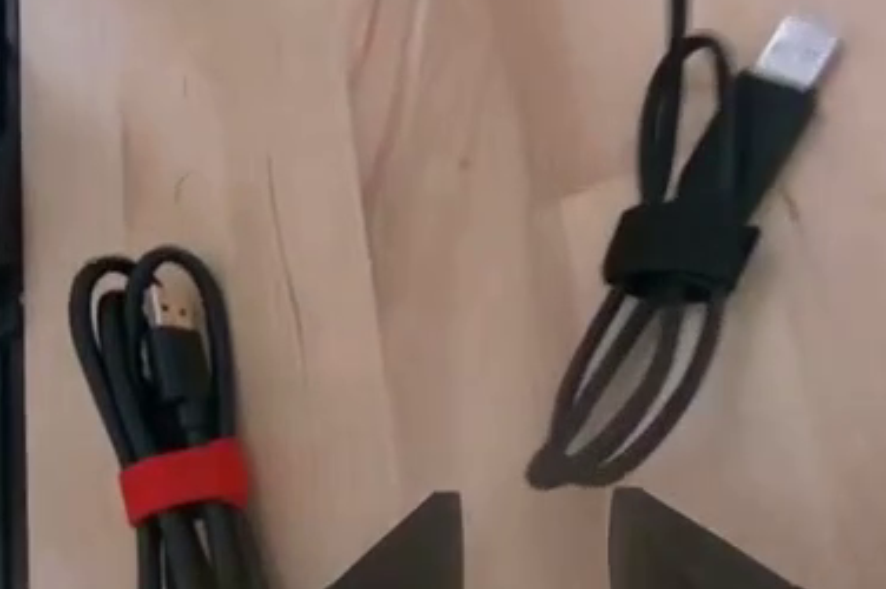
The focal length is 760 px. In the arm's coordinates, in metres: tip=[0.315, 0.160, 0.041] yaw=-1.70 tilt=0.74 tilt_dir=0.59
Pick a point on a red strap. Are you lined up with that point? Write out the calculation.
Red strap: pixel (177, 479)
Going straight down, the gripper lands at: (646, 521)
Error right in the image ≈ -0.109 m
Error up in the image ≈ 0.010 m
Image right, in the arm's axes = (cos(yaw), sin(yaw)) = (cos(-1.70), sin(-1.70)) = (-0.129, -0.992)
Image up, in the arm's axes = (-sin(yaw), cos(yaw)) = (0.992, -0.129)
Move = error right × image right + error up × image up = -0.109 × (-0.129, -0.992) + 0.010 × (0.992, -0.129) = (0.024, 0.107) m
Goal = tip + move = (0.315, 0.160) + (0.024, 0.107) = (0.339, 0.267) m
Distance to move = √(0.024² + 0.107²) = 0.110 m
Lined up (within 0.02 m)? 0.110 ≥ 0.02, so no
